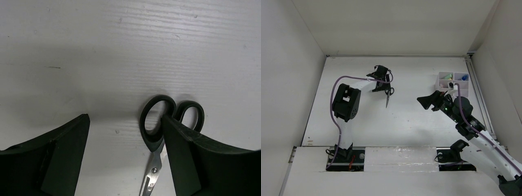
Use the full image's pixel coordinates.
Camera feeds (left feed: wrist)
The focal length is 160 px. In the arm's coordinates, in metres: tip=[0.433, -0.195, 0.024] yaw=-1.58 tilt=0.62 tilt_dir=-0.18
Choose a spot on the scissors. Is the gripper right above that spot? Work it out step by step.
Scissors: pixel (157, 122)
Where the gripper would land: (125, 116)
Gap right in the picture ≈ 0.033 m
Gap up in the picture ≈ -0.010 m
Picture right, in the arm's axes = (cos(yaw), sin(yaw)) = (cos(-1.58), sin(-1.58)) = (-0.009, -1.000)
Picture up, in the arm's axes = (-sin(yaw), cos(yaw)) = (1.000, -0.009)
Move = gap right × picture right + gap up × picture up = 0.033 × (-0.009, -1.000) + (-0.010) × (1.000, -0.009) = (-0.010, -0.033) m
Goal = tip + move = (0.433, -0.195) + (-0.010, -0.033) = (0.423, -0.228) m
Distance to move = √((-0.010)² + (-0.033)²) = 0.034 m
Lined up (within 0.02 m)? 0.034 ≥ 0.02, so no
